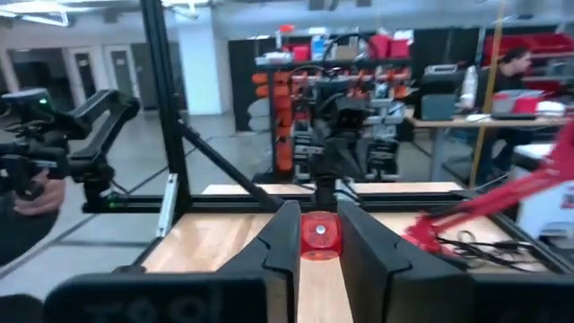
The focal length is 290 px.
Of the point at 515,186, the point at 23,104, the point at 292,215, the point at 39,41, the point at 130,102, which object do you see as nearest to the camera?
the point at 292,215

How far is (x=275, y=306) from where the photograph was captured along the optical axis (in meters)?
0.04

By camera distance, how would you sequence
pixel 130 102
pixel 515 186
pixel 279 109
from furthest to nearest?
pixel 279 109 → pixel 130 102 → pixel 515 186

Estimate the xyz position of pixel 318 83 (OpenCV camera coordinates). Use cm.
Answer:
(5.6, -14.3, 53.0)

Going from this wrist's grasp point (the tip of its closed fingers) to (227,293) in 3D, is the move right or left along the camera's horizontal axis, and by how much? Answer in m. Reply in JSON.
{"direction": "left", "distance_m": 0.018}

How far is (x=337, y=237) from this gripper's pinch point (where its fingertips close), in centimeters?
1.7

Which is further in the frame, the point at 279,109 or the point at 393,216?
the point at 279,109

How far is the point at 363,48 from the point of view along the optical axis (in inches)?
78.02

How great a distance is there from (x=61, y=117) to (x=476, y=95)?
256.9cm

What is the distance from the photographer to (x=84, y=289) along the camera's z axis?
0.04m

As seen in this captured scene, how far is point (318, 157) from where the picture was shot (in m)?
0.49

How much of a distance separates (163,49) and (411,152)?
3.21 meters

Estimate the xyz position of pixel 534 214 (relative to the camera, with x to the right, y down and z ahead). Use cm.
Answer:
(152.2, 32.4, 178.5)

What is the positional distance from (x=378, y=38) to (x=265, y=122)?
1.12m

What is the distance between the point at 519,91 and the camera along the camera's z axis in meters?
2.20

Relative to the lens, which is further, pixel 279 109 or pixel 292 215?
pixel 279 109

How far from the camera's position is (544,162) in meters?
0.35

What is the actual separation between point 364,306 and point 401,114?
2.15 meters

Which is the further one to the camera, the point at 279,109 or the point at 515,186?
the point at 279,109

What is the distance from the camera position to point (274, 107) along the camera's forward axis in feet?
7.96

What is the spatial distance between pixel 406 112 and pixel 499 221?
1666 mm

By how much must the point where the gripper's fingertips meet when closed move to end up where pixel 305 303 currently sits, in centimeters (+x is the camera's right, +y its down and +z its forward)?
(1.5, 19.1, 32.2)

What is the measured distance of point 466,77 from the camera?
225.8cm

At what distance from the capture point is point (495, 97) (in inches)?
82.99

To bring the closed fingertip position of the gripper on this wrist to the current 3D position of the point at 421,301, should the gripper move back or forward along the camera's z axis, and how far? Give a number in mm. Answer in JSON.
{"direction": "back", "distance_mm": 62}

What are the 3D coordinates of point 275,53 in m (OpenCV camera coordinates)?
(-0.099, -0.863, 2.296)

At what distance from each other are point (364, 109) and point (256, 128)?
220.8 centimetres
